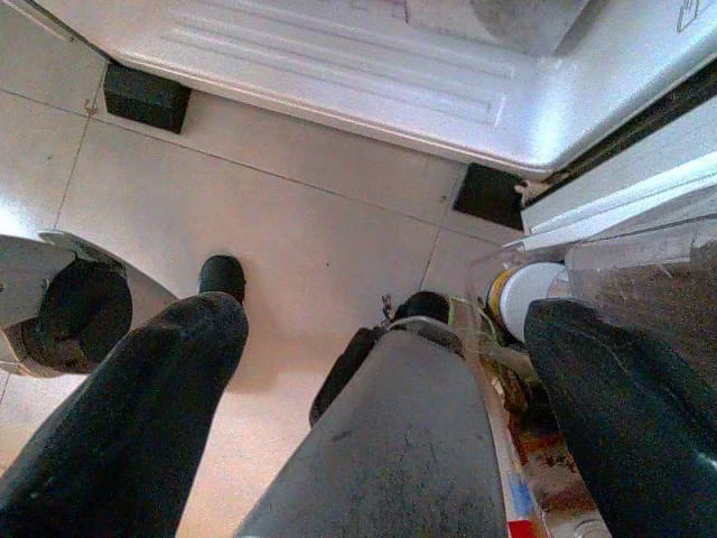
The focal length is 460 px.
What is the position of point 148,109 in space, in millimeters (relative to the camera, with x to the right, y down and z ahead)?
(-299, -220, 643)

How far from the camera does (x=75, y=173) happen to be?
67.4cm

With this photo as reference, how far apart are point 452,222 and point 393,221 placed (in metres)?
0.079

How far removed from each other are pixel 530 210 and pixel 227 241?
0.407 m

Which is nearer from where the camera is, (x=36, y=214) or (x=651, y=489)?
(x=651, y=489)

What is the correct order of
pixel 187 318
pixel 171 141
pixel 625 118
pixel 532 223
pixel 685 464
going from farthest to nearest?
1. pixel 171 141
2. pixel 532 223
3. pixel 625 118
4. pixel 187 318
5. pixel 685 464

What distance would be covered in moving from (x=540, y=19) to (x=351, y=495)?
1.501ft

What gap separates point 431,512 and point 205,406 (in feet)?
0.201

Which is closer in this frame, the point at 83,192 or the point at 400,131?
the point at 400,131

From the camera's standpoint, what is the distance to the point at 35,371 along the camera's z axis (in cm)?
31.2

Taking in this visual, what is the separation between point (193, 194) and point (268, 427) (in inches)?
13.83

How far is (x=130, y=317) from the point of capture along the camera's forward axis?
36.2cm

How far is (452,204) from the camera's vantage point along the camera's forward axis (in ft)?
2.009

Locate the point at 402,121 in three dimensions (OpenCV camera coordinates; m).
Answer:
(0.051, -0.165, 0.525)

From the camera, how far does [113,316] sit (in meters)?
0.344

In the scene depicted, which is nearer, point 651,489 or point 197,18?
point 651,489

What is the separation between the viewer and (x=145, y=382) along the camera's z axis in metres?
0.066

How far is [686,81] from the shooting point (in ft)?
0.791

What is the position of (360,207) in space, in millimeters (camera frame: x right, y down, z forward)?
(2, -78, 631)

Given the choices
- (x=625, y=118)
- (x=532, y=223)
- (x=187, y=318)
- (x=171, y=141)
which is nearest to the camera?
(x=187, y=318)

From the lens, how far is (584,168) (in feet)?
1.213

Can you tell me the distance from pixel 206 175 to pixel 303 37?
245mm

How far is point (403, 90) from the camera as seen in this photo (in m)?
0.512
